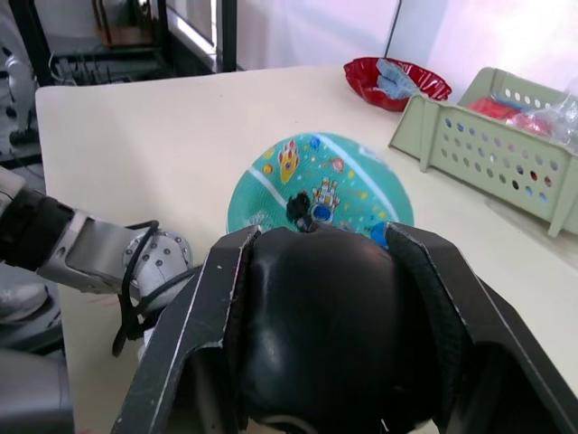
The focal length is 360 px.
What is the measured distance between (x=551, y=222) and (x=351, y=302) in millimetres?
531

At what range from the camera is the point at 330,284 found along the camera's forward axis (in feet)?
0.225

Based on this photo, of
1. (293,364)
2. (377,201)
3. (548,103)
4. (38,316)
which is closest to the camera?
(293,364)

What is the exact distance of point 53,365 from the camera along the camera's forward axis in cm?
45.0

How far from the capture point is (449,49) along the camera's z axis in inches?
32.99

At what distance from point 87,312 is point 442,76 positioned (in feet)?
2.941

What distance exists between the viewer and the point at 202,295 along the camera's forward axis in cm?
6.6

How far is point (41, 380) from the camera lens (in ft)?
1.376

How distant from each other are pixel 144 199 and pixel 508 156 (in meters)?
0.494

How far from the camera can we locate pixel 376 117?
701mm

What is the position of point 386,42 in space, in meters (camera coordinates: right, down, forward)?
(0.281, -0.482, 0.987)

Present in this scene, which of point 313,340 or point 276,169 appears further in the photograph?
point 276,169

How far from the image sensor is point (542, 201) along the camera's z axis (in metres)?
0.473

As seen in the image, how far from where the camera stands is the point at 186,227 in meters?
0.424

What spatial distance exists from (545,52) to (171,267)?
0.796 m

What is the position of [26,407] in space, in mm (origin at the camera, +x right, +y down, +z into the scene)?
(-294, 219, 397)

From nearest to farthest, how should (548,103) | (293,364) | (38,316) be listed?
(293,364), (548,103), (38,316)

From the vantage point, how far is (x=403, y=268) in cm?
7.7

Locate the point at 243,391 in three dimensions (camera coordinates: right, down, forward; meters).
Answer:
(-0.008, 0.033, 0.064)

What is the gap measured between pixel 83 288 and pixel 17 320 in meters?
1.046

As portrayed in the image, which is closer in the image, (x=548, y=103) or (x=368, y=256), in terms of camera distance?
(x=368, y=256)

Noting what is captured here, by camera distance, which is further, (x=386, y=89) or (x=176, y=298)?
(x=386, y=89)

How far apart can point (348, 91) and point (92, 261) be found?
65.1 cm
